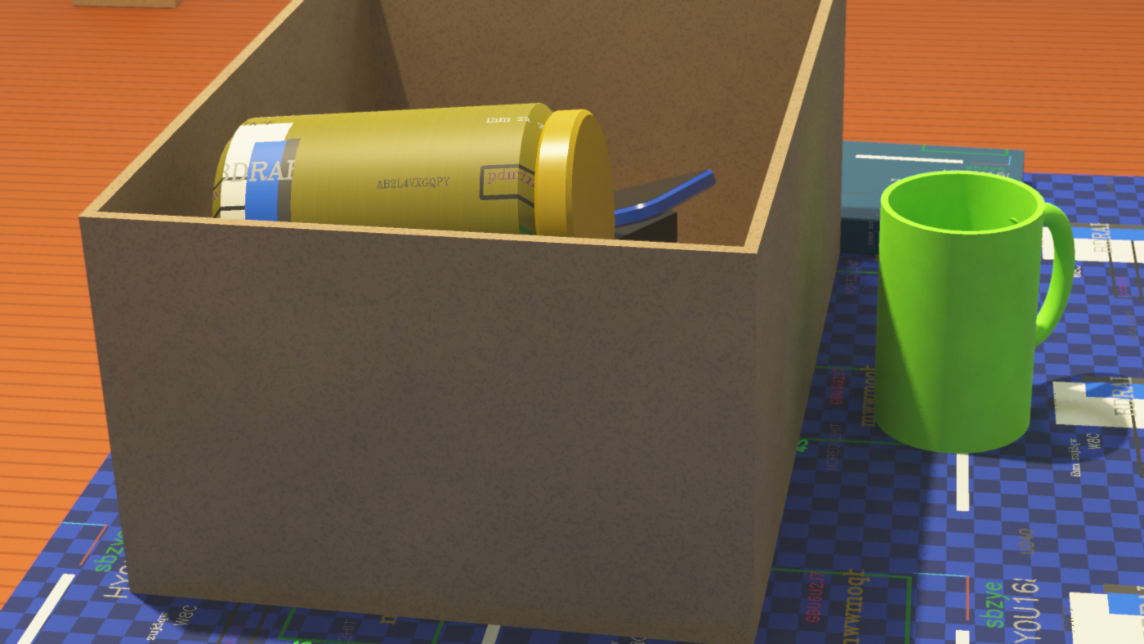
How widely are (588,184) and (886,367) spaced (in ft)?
0.673

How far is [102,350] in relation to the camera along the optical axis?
0.873m

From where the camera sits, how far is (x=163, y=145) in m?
0.915

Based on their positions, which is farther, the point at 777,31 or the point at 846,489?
the point at 777,31

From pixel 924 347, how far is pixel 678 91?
25.3cm

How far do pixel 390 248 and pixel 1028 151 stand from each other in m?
2.471

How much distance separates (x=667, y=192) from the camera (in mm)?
1008

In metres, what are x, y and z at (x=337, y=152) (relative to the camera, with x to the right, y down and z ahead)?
(-0.093, -0.067, 0.876)

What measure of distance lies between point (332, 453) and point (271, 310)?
6.4cm

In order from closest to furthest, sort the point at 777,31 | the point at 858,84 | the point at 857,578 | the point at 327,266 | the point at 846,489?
the point at 327,266, the point at 857,578, the point at 846,489, the point at 777,31, the point at 858,84

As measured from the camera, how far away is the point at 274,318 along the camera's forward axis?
2.793ft

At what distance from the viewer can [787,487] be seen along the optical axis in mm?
979

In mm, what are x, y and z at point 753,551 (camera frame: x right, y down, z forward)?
(70, 88, 855)

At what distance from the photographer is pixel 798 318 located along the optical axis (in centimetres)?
98.4

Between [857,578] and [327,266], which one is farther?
[857,578]

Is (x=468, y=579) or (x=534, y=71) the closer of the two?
(x=468, y=579)

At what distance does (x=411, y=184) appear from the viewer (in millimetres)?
863

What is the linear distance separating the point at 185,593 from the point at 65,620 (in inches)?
1.93

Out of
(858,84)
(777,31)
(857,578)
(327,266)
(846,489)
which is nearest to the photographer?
(327,266)

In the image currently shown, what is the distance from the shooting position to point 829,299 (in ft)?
3.795

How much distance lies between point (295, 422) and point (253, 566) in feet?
0.238

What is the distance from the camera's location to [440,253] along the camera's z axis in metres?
0.825

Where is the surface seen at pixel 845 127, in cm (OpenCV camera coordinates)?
(40.4, -28.7, 328.6)
